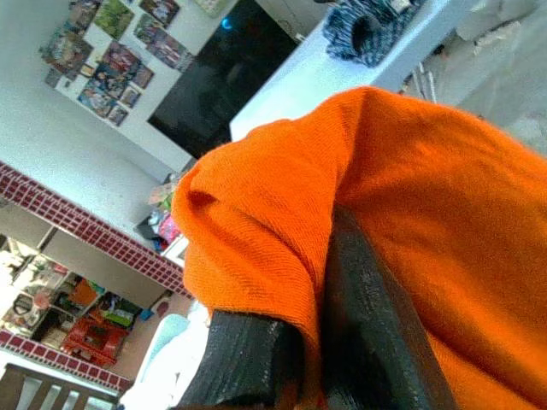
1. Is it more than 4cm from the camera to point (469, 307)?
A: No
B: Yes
B
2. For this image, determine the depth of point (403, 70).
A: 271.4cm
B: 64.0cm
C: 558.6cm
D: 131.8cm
B
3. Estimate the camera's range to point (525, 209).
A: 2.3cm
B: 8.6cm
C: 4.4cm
B
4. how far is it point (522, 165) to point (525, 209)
1.1cm
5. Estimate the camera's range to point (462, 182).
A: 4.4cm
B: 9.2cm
B
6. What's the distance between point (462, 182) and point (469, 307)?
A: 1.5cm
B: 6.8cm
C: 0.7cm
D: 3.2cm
D
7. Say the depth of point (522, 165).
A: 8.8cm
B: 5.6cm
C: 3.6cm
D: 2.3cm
A
